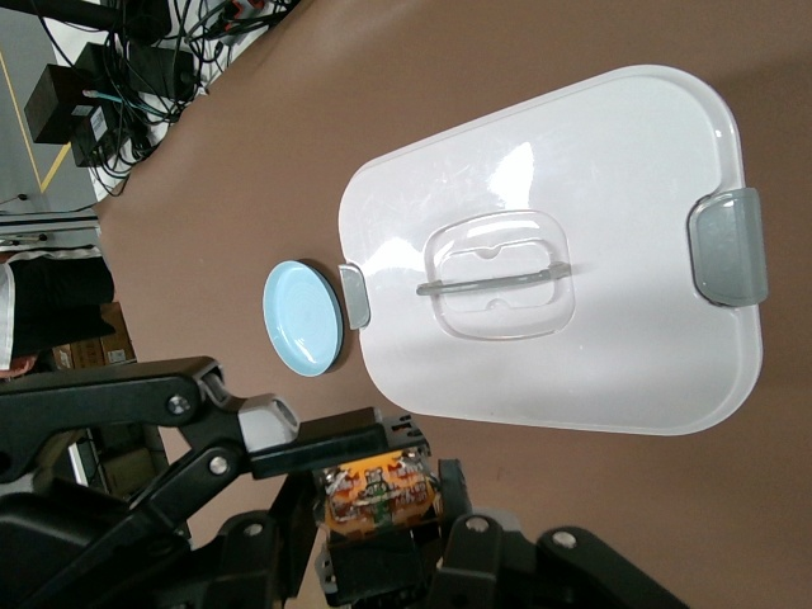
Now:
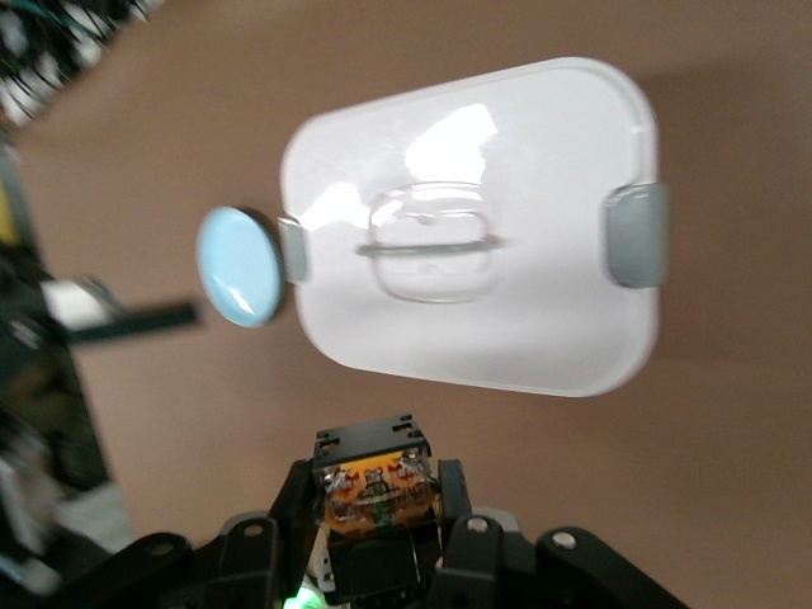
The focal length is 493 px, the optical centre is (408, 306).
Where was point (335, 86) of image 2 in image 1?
[385, 133]
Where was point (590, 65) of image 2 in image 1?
[656, 71]
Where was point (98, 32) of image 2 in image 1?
[168, 113]
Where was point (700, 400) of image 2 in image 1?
out of view
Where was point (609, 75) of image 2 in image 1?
[678, 79]
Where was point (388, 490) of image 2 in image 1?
moved
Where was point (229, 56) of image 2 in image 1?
[283, 117]
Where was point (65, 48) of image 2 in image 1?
[143, 132]
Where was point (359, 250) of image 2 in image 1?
[419, 290]
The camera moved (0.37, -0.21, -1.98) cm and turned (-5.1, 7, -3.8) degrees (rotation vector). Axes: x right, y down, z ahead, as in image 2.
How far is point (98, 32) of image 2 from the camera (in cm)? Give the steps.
Match in image 1: (168, 113)
Lens distortion: small
Without the rotation = (168, 113) rotated by (5.1, -7, 3.8) degrees = (92, 24)
Parallax in y = 24 − 32 = -8 px, too small to triangulate
Depth ≈ 86.8 cm
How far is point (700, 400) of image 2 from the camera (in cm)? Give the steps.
Match in image 1: out of view, so can't triangulate
Depth ≈ 45.8 cm
